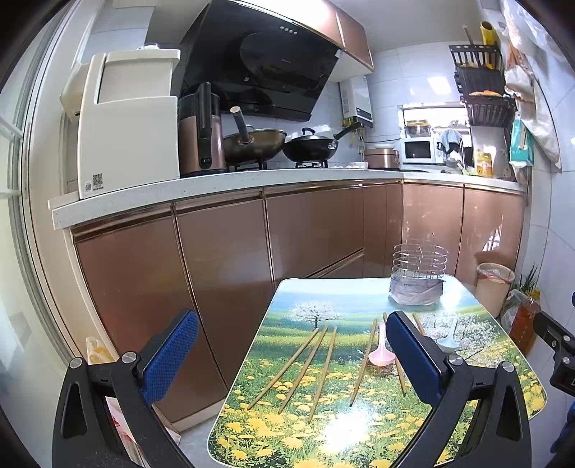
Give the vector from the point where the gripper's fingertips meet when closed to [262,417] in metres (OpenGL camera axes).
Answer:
(-0.044, -0.225, -0.128)

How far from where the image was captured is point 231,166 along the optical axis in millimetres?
862

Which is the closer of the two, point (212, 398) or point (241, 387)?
point (241, 387)

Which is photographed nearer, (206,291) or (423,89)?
(206,291)

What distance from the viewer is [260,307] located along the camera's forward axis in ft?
2.240

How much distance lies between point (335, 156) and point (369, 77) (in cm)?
105.9

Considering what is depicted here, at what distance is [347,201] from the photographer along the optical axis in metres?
0.915

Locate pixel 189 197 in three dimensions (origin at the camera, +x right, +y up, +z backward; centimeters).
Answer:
(-23.9, 11.3, -47.1)

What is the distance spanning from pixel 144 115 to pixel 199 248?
358 millimetres

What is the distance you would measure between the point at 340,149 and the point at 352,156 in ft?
0.609

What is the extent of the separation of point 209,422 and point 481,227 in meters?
1.739

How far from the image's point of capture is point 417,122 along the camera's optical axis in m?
1.551

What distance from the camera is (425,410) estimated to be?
22.2 centimetres

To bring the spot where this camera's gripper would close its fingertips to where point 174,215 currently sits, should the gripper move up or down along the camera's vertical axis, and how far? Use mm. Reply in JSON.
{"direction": "up", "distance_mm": 103}

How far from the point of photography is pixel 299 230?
2.438 feet

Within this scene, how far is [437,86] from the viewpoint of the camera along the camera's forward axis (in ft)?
4.197

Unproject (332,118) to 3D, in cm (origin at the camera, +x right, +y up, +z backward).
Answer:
(33.9, 105.5, -160.7)

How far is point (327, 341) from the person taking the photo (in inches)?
16.78

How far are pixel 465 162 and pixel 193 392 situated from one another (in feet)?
7.717

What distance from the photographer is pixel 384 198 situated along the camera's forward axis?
1.172 metres

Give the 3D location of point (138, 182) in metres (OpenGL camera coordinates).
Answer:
(-0.341, 0.139, -0.391)

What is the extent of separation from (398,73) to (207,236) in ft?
7.370

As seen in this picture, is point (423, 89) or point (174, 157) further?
point (423, 89)

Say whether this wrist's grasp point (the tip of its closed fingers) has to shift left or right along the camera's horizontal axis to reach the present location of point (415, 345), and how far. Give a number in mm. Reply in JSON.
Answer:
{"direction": "right", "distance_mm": 53}

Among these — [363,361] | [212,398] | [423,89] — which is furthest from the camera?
[423,89]

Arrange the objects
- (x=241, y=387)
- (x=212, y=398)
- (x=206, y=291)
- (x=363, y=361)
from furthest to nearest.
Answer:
(x=212, y=398) → (x=206, y=291) → (x=363, y=361) → (x=241, y=387)

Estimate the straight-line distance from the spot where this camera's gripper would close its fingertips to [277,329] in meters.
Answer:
0.381
